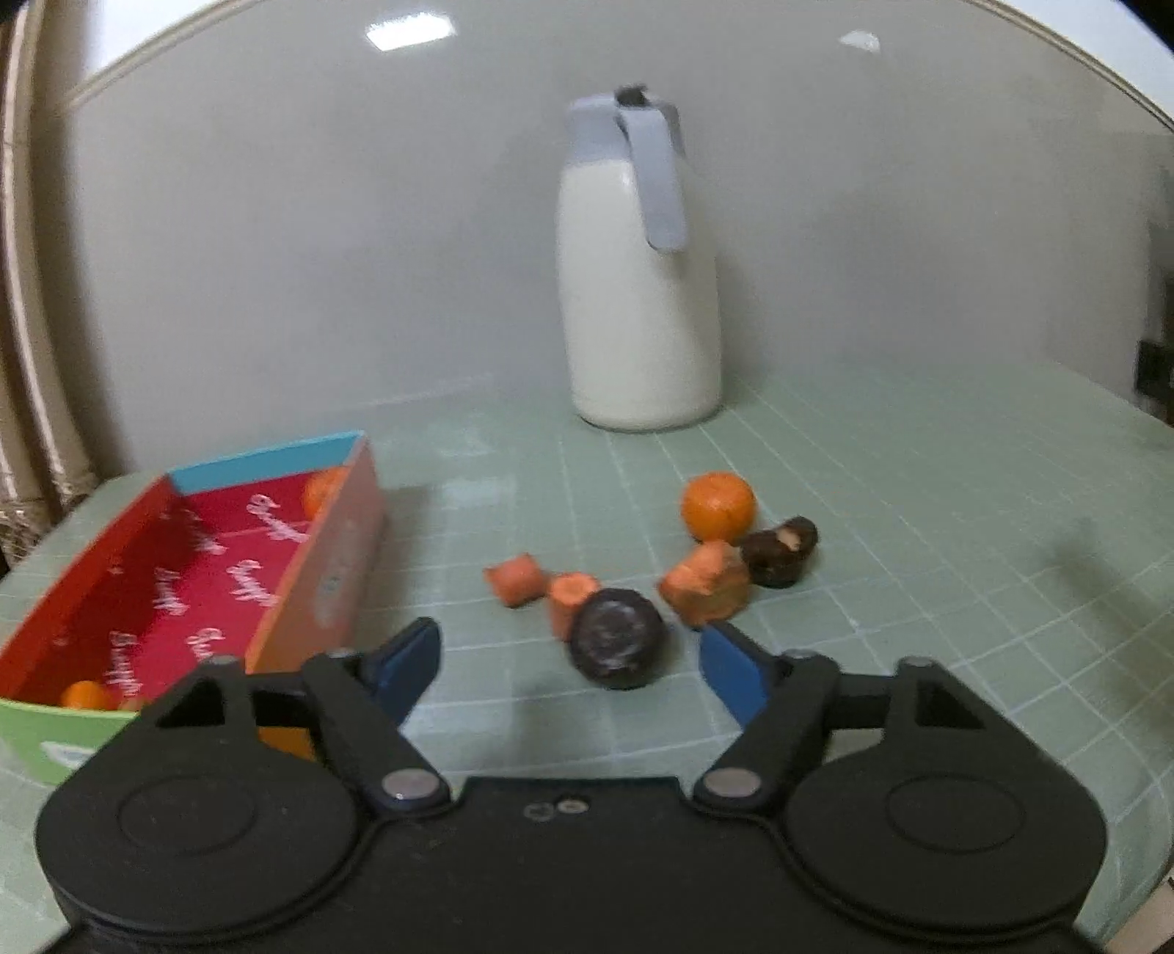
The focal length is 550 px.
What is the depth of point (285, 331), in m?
0.51
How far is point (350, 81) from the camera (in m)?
0.40
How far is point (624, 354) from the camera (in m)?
0.40
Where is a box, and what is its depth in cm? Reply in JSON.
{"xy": [218, 561], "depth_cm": 30.4}
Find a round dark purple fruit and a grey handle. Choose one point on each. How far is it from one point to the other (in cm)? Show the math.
Round dark purple fruit: pixel (617, 641), depth ≈ 19.1 cm
Grey handle: pixel (646, 127), depth ≈ 29.3 cm
Offset across the image ≈ 29.2 cm
Depth offset = 29.3 − 19.1 = 10.2 cm
Total distance = √(offset across the image² + depth offset²) = √(29.2² + 10.2²) = 30.9 cm
